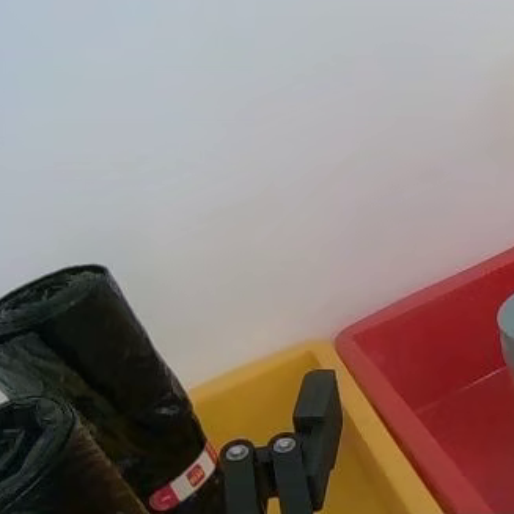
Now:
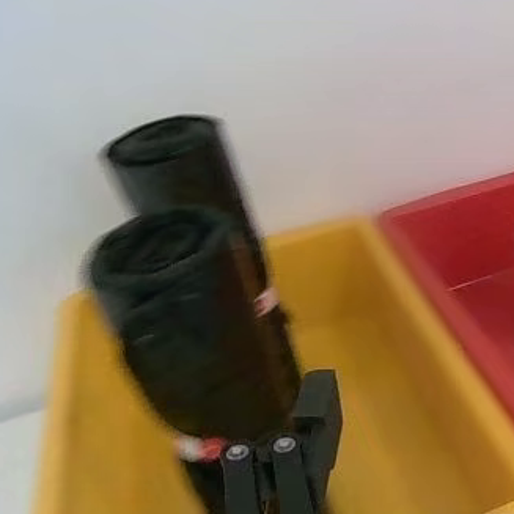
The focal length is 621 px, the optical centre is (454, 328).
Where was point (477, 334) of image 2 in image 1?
[457, 472]
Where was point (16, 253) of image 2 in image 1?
out of view
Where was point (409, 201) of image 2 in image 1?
[371, 313]
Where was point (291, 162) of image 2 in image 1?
[224, 294]
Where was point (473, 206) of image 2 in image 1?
[445, 307]
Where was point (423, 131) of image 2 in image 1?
[373, 233]
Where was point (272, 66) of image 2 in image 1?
[184, 192]
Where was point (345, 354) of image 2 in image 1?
hidden
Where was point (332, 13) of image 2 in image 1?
[244, 123]
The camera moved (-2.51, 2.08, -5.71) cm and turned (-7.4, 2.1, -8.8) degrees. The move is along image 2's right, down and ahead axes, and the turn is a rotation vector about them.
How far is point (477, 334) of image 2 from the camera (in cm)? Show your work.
Same point in image 1: (457, 472)
Lens distortion: small
With the camera's turn undone = (457, 472) rotated by (7.4, -2.1, 8.8) degrees = (419, 387)
Shift in x = 419 - 477 = -58 px
Pixels from centre = 419 - 454 = -35 px
Depth = (focal length * move right - pixels from centre * move ahead) / shift = (621 * (-2.51) - (-35) * (-5.71)) / (-58) = (-1558.71 - 199.85) / (-58) = -1758.56 / (-58) = 30.3 cm
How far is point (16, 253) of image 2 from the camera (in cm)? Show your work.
Same point in image 1: out of view, so can't triangulate
Estimated depth ~ 31.9 cm
